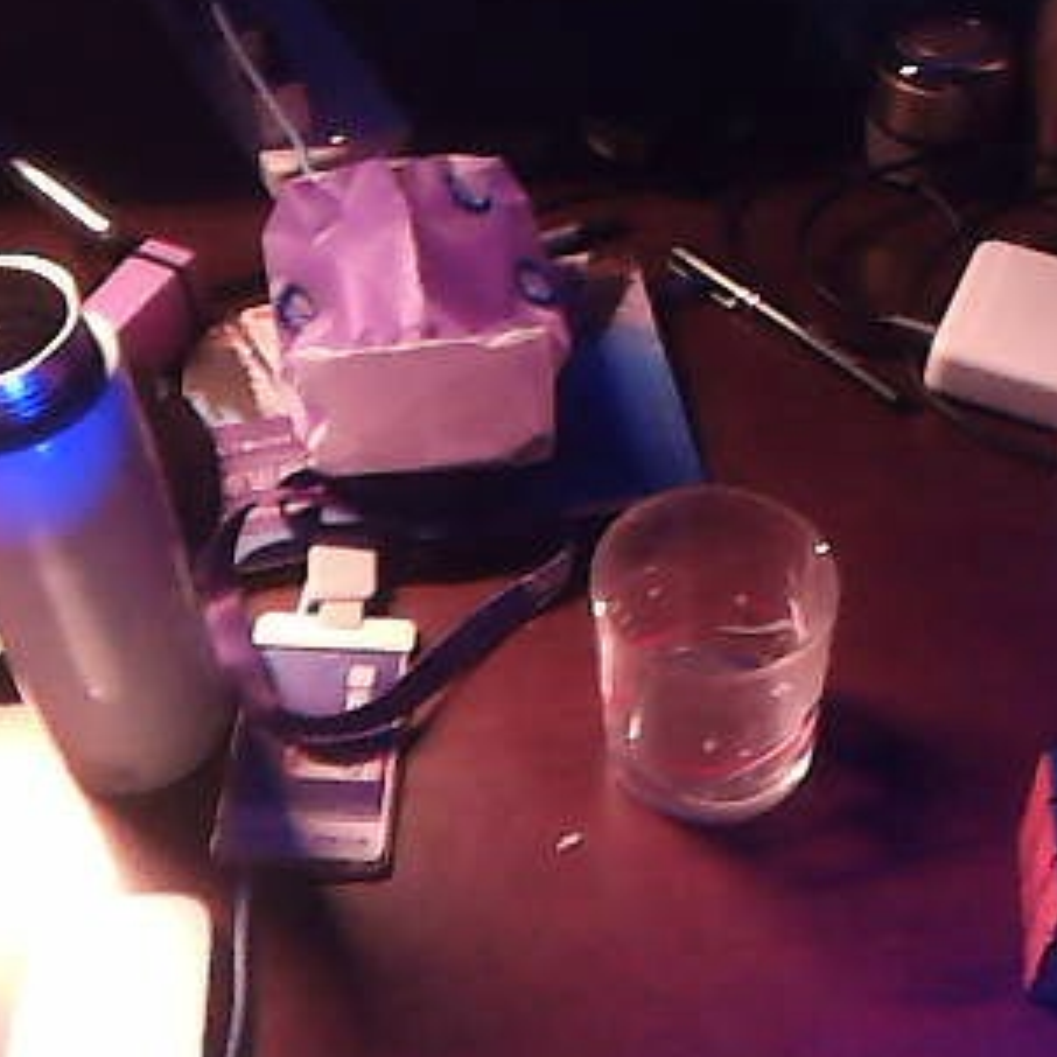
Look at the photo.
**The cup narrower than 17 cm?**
yes

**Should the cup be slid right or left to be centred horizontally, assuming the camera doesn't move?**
left

